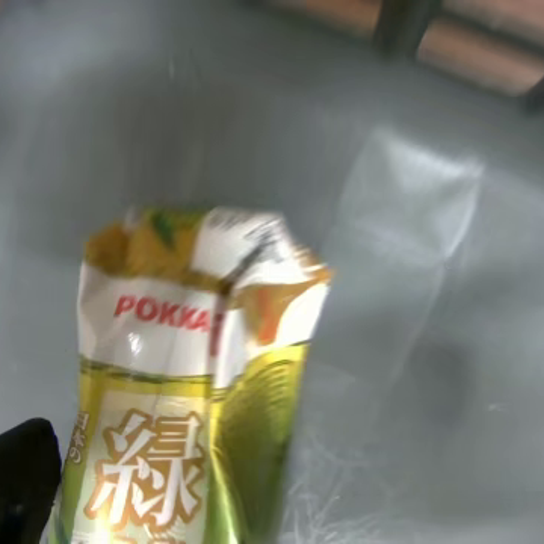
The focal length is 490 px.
How far would my fingertips travel in a straight line to get to the yellow-green packet at x=204, y=287? Tell me briefly. -> About 0.037 m from the yellow-green packet at x=204, y=287.
